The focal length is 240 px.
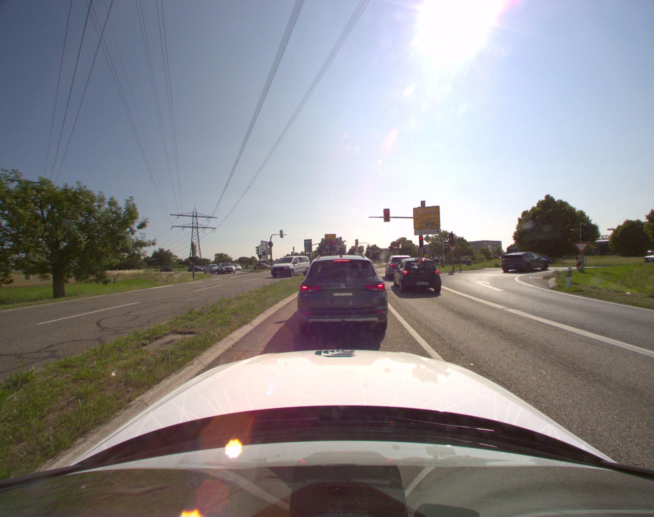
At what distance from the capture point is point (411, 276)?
10.2m

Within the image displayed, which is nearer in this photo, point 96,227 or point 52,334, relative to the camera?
point 52,334

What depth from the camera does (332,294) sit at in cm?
447

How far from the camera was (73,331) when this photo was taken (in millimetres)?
5380

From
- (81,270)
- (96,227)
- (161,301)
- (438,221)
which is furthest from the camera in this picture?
(438,221)

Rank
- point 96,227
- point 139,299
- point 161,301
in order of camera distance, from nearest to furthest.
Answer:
1. point 161,301
2. point 139,299
3. point 96,227

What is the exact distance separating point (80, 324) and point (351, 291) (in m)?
6.66

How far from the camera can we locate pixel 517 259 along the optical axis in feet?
62.0

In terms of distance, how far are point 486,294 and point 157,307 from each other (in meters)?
12.0

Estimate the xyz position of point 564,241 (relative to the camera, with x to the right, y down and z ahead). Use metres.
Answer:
(33.28, -2.15, 34.99)

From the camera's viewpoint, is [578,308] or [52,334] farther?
[578,308]

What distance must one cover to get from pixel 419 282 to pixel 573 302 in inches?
185

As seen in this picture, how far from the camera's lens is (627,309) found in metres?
6.62

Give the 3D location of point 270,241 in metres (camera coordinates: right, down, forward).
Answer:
(-9.38, -2.32, 37.67)

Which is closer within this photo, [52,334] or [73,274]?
[52,334]

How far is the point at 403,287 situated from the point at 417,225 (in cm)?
1602

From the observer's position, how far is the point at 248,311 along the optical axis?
654 centimetres

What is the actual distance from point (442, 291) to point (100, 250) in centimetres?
1783

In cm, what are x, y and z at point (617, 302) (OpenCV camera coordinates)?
(902, 142, 773)

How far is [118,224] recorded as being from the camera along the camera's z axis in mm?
14298

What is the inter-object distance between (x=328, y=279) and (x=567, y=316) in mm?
6225

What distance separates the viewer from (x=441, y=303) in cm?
784

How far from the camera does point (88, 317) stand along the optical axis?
21.8 ft
